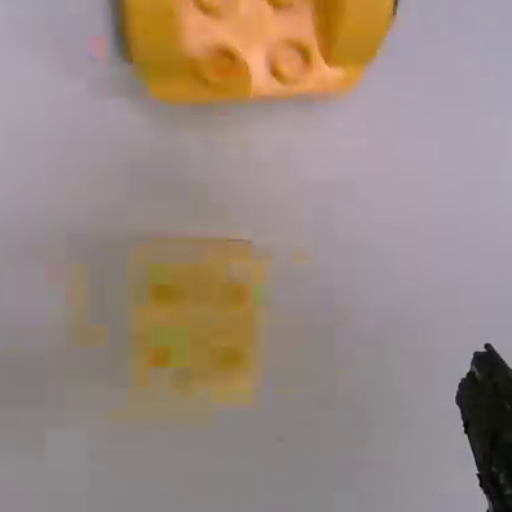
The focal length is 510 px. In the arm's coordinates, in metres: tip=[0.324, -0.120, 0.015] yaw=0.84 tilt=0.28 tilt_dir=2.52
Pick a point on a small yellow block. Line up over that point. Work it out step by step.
Small yellow block: at (197, 325)
Going straight down, the gripper lands at: (207, 326)
Error right in the picture ≈ -0.003 m
Error up in the picture ≈ 0.000 m
Picture right, in the arm's axes = (cos(yaw), sin(yaw)) = (cos(0.84), sin(0.84)) = (0.667, 0.745)
Picture up, in the arm's axes = (-sin(yaw), cos(yaw)) = (-0.745, 0.667)
Move = error right * picture right + error up * picture up = -0.003 * (0.667, 0.745) + 0.000 * (-0.745, 0.667) = (-0.002, -0.002) m
Goal = tip + move = (0.324, -0.120) + (-0.002, -0.002) = (0.322, -0.122) m
Distance to move = sqrt((-0.002)^2 + (-0.002)^2) = 0.003 m
Lined up to begin with (within 0.02 m)? 0.003 < 0.02, so yes
